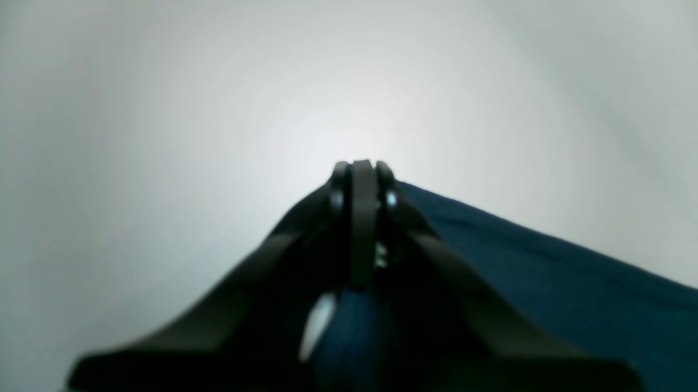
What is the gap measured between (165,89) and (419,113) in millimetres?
115

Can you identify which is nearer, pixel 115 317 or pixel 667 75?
pixel 115 317

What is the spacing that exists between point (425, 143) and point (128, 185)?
0.13m

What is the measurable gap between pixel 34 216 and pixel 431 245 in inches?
5.87

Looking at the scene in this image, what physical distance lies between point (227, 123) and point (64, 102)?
0.07m

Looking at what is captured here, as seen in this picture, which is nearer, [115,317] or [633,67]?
[115,317]

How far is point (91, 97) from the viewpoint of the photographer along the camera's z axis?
0.13 metres

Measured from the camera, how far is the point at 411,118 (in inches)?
5.43

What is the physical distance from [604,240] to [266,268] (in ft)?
0.48

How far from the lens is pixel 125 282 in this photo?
0.11 metres

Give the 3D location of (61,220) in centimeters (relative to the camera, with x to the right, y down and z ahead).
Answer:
(-11.4, 0.8, 11.3)

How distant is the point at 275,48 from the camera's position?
0.14 metres

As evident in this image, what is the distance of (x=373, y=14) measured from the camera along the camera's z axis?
0.494 ft

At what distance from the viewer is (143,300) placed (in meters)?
0.11

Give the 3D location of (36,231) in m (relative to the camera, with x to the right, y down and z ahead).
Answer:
(-0.123, 0.012, 0.112)

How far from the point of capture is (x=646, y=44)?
162 millimetres

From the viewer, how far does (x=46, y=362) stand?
0.334 ft

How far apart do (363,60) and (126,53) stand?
4.29 inches

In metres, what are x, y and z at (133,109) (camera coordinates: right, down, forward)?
(-0.096, -0.039, 0.127)

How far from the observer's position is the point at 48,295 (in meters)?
0.11
